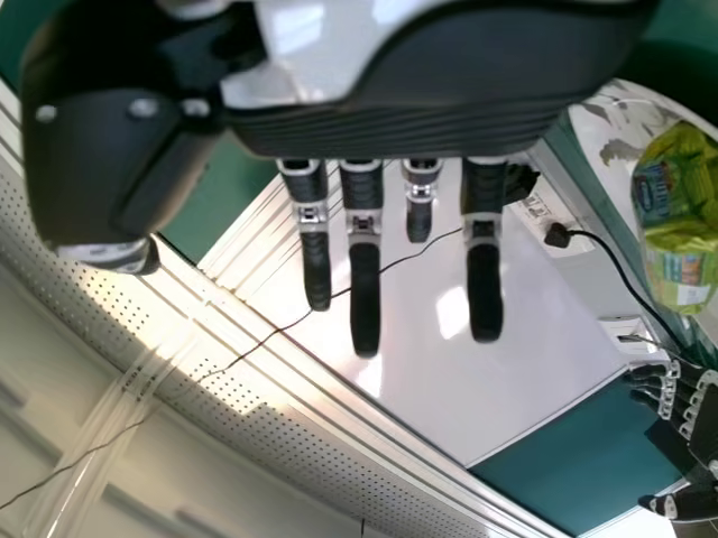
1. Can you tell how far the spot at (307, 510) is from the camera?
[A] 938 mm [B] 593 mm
A
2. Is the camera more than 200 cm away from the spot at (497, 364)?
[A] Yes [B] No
B
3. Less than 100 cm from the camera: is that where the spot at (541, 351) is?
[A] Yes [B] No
A
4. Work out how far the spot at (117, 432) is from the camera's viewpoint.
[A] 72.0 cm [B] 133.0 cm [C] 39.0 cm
A
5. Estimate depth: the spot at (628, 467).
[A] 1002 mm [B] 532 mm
A
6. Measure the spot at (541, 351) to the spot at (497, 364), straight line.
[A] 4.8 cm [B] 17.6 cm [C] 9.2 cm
C
